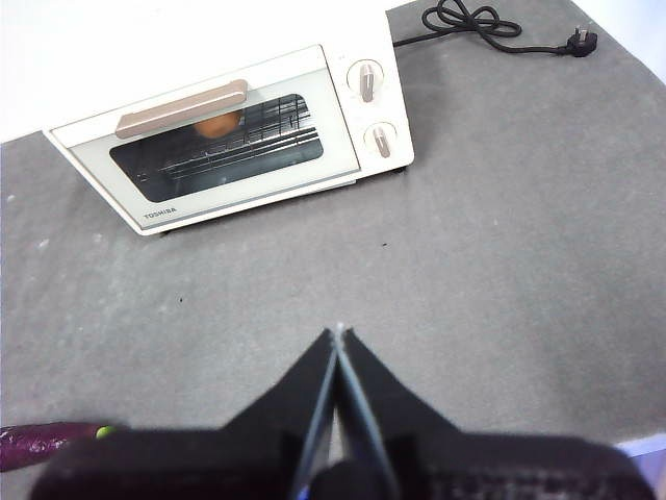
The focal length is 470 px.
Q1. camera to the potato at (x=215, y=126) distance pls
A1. It's roughly 49.7 cm from the lens.

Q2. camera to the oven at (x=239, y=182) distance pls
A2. It's roughly 55.7 cm from the lens.

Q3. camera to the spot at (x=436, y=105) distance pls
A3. It's roughly 65.2 cm from the lens.

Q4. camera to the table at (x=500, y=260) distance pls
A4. It's roughly 47.5 cm from the lens.

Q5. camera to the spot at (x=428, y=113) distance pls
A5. It's roughly 64.7 cm from the lens.

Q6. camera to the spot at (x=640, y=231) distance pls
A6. It's roughly 45.3 cm from the lens.

